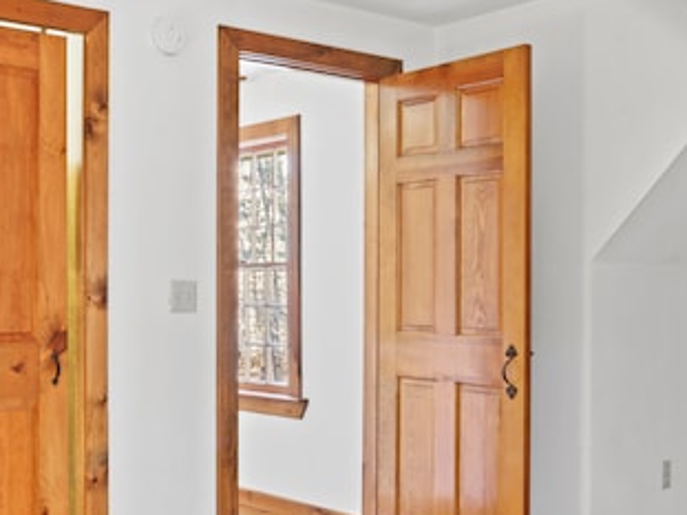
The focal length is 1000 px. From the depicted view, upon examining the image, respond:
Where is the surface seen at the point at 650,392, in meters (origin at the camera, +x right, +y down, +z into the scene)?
(1.25, 0.56, 4.22)

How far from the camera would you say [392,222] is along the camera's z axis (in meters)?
4.20

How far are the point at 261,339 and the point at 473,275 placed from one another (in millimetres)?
2023

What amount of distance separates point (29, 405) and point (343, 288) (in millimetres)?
2189

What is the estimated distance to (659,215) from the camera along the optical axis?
4.02m

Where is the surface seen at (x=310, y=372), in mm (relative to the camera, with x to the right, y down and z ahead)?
(-178, 607, 5244)

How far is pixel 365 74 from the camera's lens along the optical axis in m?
4.23

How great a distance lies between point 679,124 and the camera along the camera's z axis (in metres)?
3.77

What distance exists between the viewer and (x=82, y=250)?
3.31m

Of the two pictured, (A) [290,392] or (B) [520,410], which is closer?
(B) [520,410]

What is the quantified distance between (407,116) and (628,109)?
2.78 feet

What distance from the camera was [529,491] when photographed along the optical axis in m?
3.74

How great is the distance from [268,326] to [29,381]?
2.46 m

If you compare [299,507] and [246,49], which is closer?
[246,49]

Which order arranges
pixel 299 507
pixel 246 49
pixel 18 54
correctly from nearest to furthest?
pixel 18 54, pixel 246 49, pixel 299 507

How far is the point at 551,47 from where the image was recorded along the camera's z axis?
4.12m

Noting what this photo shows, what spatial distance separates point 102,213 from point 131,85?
47 centimetres

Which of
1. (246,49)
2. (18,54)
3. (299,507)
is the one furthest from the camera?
(299,507)

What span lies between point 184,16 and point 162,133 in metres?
0.44

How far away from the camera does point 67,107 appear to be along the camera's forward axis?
3339mm

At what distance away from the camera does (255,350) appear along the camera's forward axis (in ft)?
18.6

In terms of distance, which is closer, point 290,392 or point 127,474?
point 127,474

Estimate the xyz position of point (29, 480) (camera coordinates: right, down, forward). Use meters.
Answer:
(-1.04, 0.74, 3.19)
